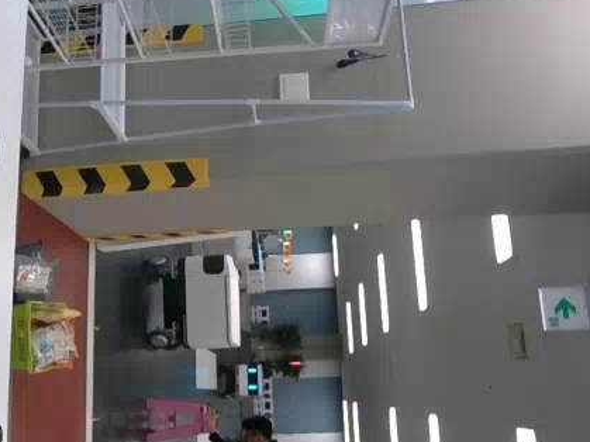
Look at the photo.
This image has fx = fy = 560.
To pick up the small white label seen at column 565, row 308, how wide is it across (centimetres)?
To fit around the small white label seen at column 565, row 308, the fingers should spread 23 centimetres.

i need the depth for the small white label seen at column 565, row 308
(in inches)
The distance from the camera to the small white label seen at column 565, row 308 is 112 inches.

